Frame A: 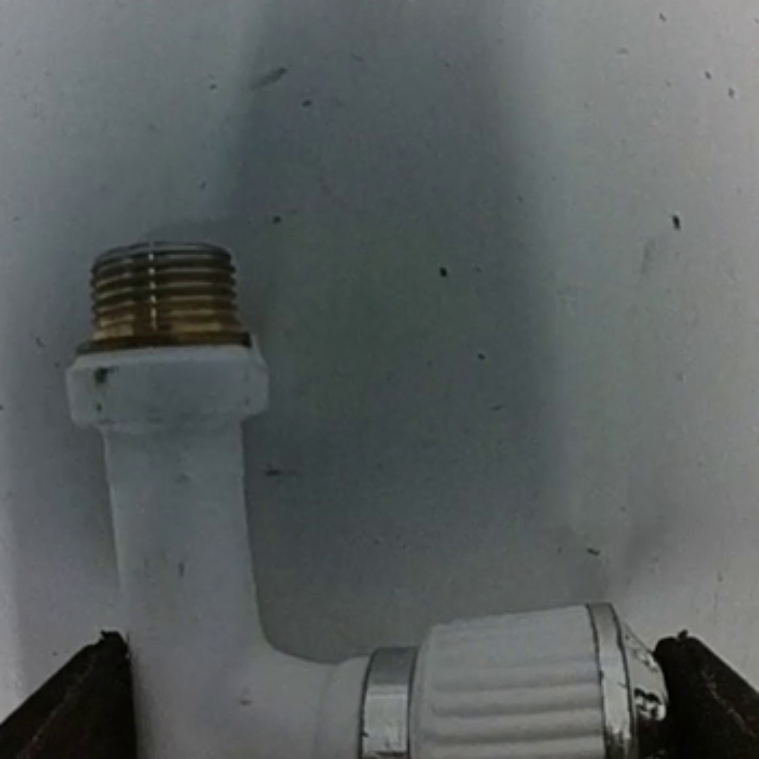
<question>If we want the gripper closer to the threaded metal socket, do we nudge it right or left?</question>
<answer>left</answer>
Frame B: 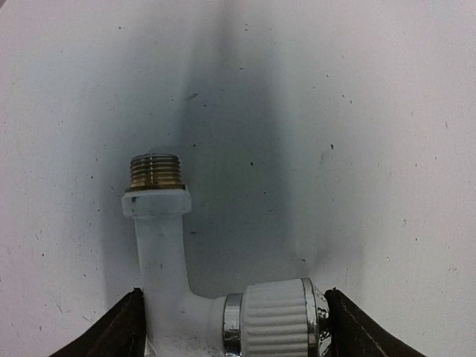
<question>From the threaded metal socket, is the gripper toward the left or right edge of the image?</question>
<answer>right</answer>
